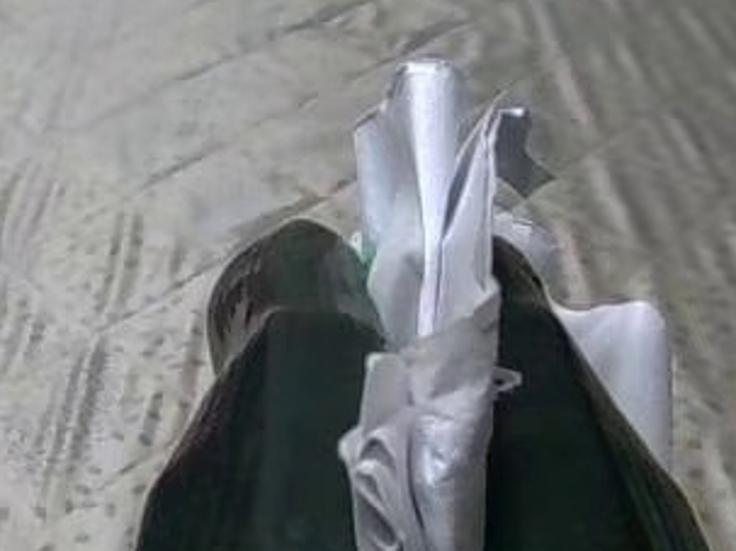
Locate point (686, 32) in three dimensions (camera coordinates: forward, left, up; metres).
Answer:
(0.867, -0.273, 0.210)

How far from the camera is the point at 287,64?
80.0cm

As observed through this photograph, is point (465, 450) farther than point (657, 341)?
No

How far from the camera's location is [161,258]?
620 mm

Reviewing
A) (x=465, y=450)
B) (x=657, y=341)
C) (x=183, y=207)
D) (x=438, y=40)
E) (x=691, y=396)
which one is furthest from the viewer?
(x=438, y=40)

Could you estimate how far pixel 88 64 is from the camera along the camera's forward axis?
2.592 ft

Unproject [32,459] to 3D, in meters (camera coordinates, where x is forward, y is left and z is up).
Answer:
(0.503, 0.173, -0.095)

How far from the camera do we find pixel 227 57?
80.6 centimetres

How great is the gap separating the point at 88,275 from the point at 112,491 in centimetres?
16.4

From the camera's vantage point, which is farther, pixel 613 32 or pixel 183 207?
pixel 613 32

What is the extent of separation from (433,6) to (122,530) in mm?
574

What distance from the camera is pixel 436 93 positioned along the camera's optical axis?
0.09 m

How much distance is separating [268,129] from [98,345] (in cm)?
23.6

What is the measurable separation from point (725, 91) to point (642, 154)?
0.12 m

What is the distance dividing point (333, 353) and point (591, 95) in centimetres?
75.0

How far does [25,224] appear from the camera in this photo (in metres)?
0.64

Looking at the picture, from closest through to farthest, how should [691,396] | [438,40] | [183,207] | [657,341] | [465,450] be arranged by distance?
[465,450]
[657,341]
[691,396]
[183,207]
[438,40]

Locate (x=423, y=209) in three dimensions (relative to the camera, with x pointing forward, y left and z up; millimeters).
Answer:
(85, -5, 6)

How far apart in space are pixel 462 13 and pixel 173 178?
0.33 metres

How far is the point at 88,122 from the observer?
0.73m

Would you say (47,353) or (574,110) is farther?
(574,110)

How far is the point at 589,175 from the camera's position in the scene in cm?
70.4

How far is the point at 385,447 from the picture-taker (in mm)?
62
